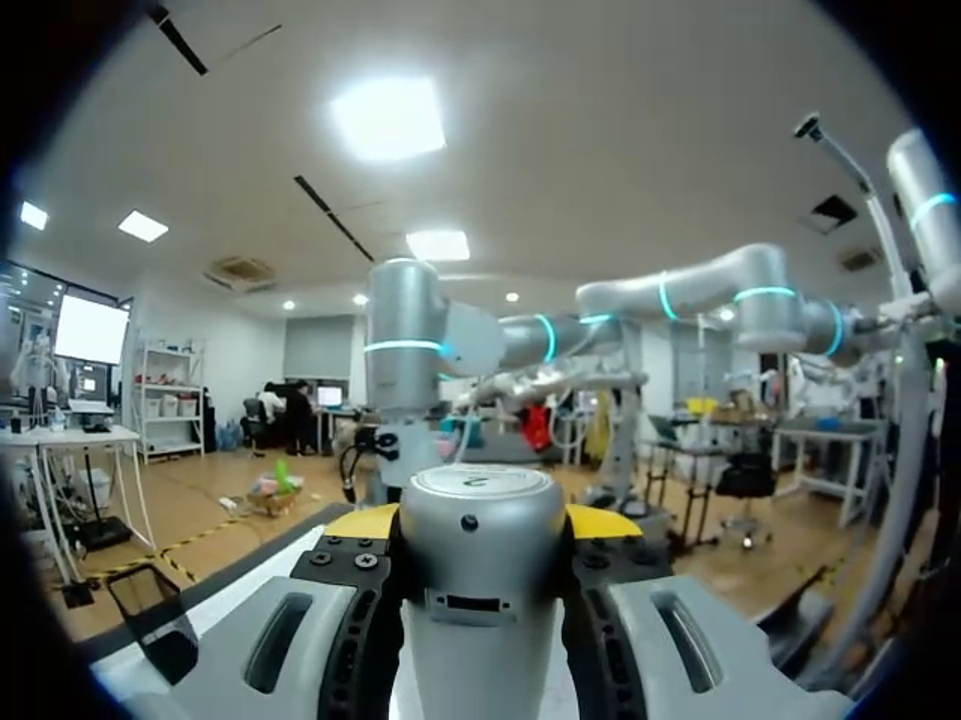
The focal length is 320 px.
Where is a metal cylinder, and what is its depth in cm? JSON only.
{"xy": [406, 306], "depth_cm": 37.1}
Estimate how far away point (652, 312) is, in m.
0.585
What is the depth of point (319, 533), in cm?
51.9
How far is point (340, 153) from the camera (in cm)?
163.5
